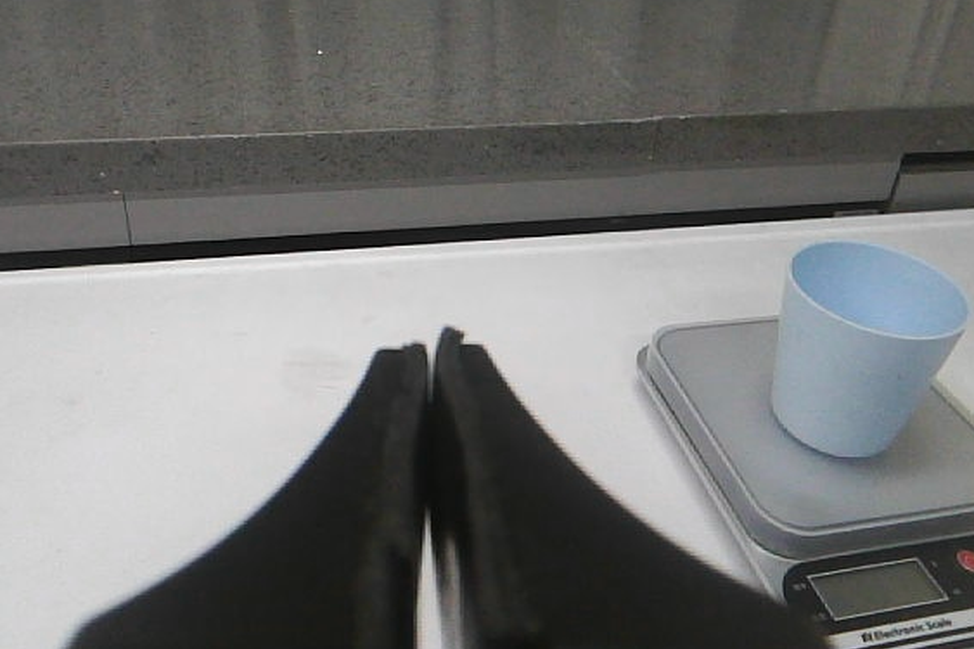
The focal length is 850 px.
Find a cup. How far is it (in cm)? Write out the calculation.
Pixel: (879, 288)
Opposite edges: (804, 441), (899, 251)
Span in the image = sqrt((899 - 804)^2 + (441 - 251)^2) = 212 px
Actual span: about 10.0 cm
Depth = focal length * actual span / span in the image = 850 * 10.0 / 212 = 40.1 cm
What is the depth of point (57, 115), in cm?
57.4
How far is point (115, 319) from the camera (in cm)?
54.0
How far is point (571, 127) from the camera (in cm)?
58.8
